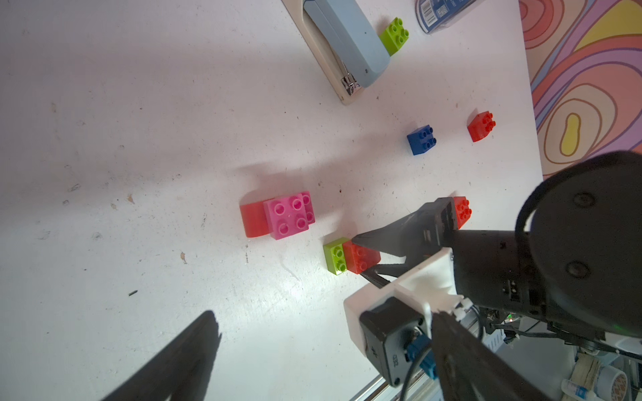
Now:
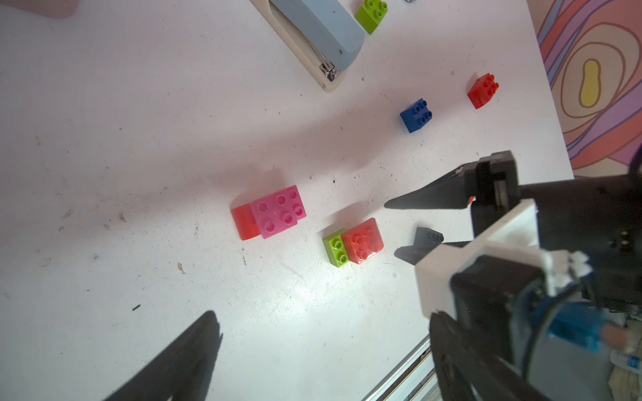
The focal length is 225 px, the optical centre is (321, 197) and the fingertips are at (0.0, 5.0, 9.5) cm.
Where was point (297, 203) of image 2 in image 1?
[309, 208]
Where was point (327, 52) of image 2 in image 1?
[352, 69]
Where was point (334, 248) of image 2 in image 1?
[335, 255]
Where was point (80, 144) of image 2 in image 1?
[97, 118]
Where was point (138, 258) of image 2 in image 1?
[142, 242]
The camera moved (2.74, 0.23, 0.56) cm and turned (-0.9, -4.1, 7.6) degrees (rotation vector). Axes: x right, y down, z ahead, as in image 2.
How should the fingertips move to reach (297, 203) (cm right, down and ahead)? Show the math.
Same point in image 1: (309, 208)
Lens distortion: small
Without the rotation = (309, 208) rotated by (0.9, 4.1, -7.6) degrees = (326, 205)
Shift in x = 326 − 297 = 29 px
Pixels from centre = 326 − 321 = 5 px
Depth = (focal length × move right − pixels from centre × move ahead) / shift = (225 × 2.74 − 5 × 0.56) / 29 = (616.5 − 2.8) / 29 = 613.7 / 29 = 21.2 cm
Right of the camera = (x − centre x) × depth / focal length = (297 − 321) × 21.2 / 225 = -2.3 cm
Down from the camera = (y − centre y) × depth / focal length = (203 − 197) × 21.2 / 225 = 0.6 cm
From the fingertips = (right, down, depth) − fingertips = (-2.3, 0.6, 21.2) − (0.0, 5.0, 9.5) = (-2.3, -4.4, 11.7) cm
Would closing now pinch that exact spot? no
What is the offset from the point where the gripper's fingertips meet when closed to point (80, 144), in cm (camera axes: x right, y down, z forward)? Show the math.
Same point in image 1: (97, 118)
Lens distortion: small
Without the rotation = (97, 118) rotated by (0.9, 4.1, -7.6) degrees = (118, 147)
Shift in x = 118 − 80 = 38 px
Pixels from centre = 118 − 321 = -203 px
Depth = (focal length × move right − pixels from centre × move ahead) / shift = (225 × 2.74 − (-203) × 0.56) / 38 = (616.5 − (-113.68)) / 38 = 730.18 / 38 = 19.2 cm
Right of the camera ≈ -20.7 cm
Down from the camera ≈ -4.3 cm
From the fingertips = (right, down, depth) − fingertips = (-20.7, -4.3, 19.2) − (0.0, 5.0, 9.5) = (-20.7, -9.3, 9.7) cm
Would closing now pinch that exact spot? no
